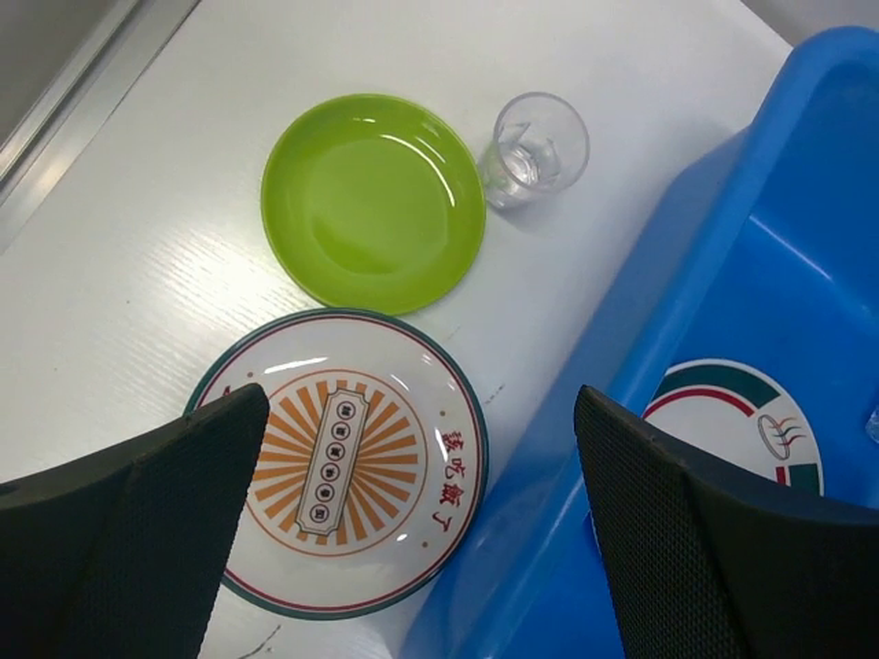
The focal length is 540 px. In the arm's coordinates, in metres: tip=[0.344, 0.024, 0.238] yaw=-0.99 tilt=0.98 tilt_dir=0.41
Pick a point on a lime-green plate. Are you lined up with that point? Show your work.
Lime-green plate: at (374, 202)
Spot straight below the gripper: (349, 383)
Offset right in the picture ≈ 0.014 m
Offset up in the picture ≈ 0.126 m
Picture right, in the arm's axes = (cos(yaw), sin(yaw)) = (cos(-0.99), sin(-0.99)) = (0.549, -0.836)
Picture up, in the arm's axes = (-sin(yaw), cos(yaw)) = (0.836, 0.549)
Move = offset right × picture right + offset up × picture up = 0.014 × (0.549, -0.836) + 0.126 × (0.836, 0.549) = (0.113, 0.057) m
Goal = tip + move = (0.344, 0.024) + (0.113, 0.057) = (0.457, 0.081) m
Distance to move = √(0.113² + 0.057²) = 0.127 m
Lined up (within 0.02 m)? 0.127 ≥ 0.02, so no
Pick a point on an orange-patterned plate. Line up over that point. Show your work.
Orange-patterned plate: at (364, 497)
Spot straight below the gripper: (349, 383)
Offset right in the picture ≈ 0.012 m
Offset up in the picture ≈ -0.077 m
Picture right, in the arm's axes = (cos(yaw), sin(yaw)) = (cos(-0.99), sin(-0.99)) = (0.549, -0.836)
Picture up, in the arm's axes = (-sin(yaw), cos(yaw)) = (0.836, 0.549)
Move = offset right × picture right + offset up × picture up = 0.012 × (0.549, -0.836) + (-0.077) × (0.836, 0.549) = (-0.058, -0.052) m
Goal = tip + move = (0.344, 0.024) + (-0.058, -0.052) = (0.286, -0.028) m
Distance to move = √((-0.058)² + (-0.052)²) = 0.078 m
Lined up before the move (within 0.02 m)? 0.078 ≥ 0.02, so no
